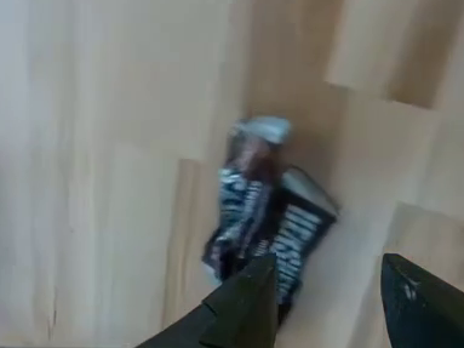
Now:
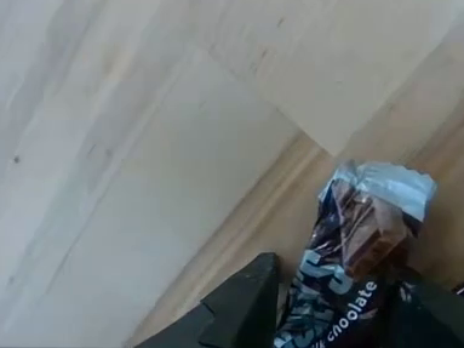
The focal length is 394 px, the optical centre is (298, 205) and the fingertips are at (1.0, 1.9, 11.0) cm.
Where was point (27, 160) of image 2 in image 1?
[76, 229]
